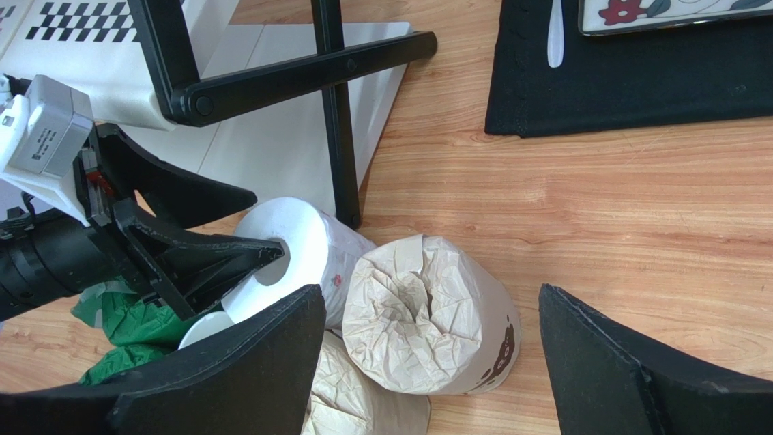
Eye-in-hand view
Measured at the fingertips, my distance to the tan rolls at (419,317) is 13.7 cm.
